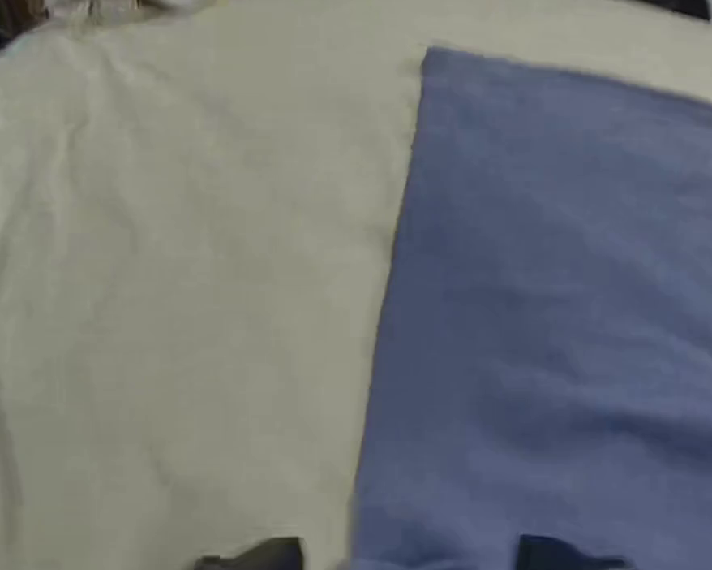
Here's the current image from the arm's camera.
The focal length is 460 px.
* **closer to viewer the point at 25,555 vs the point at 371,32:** the point at 25,555
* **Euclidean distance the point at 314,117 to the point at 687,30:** 75.1 centimeters
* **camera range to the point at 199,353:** 19.1 centimeters
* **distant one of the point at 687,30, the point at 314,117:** the point at 687,30
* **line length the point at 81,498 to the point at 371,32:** 46.3 centimeters
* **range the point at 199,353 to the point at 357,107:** 21.2 centimeters
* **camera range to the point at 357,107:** 31.9 centimeters
